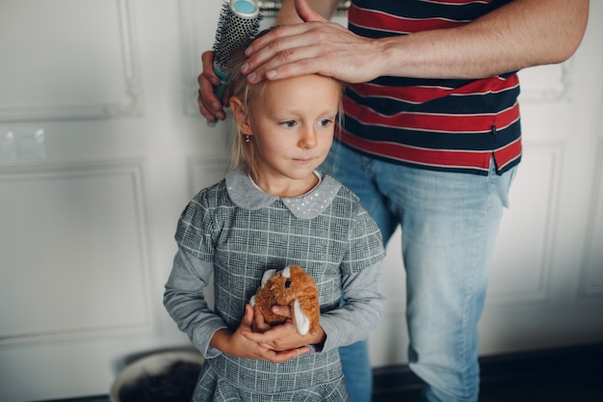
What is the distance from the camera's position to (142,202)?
5.19 ft

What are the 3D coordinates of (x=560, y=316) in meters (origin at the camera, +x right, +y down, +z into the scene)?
(0.97, 0.43, 1.93)

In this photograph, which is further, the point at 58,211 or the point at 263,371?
the point at 58,211

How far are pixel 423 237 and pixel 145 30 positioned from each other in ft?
3.11

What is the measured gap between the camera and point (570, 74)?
1658 mm

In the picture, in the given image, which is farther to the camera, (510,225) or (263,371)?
(510,225)

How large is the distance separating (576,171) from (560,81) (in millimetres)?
321

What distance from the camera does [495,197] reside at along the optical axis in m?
1.08

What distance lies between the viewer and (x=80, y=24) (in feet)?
4.62

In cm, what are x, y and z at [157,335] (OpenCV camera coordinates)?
(-47, 44, 171)

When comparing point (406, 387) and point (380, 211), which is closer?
point (380, 211)

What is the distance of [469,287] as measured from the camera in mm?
1132

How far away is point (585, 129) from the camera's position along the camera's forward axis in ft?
5.67

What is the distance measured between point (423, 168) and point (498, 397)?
116 centimetres

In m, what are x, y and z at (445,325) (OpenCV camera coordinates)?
(0.32, 0.28, 1.16)

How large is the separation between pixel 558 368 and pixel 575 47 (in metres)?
1.45

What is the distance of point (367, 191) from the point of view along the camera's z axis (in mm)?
1214

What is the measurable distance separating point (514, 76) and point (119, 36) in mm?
1030

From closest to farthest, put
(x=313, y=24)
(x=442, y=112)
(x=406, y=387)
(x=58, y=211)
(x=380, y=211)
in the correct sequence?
(x=313, y=24), (x=442, y=112), (x=380, y=211), (x=58, y=211), (x=406, y=387)

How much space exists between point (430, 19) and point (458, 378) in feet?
2.59

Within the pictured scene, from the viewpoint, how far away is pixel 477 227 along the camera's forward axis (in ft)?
3.56

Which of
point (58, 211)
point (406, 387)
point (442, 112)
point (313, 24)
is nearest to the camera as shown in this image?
point (313, 24)

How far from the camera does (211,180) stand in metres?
1.59
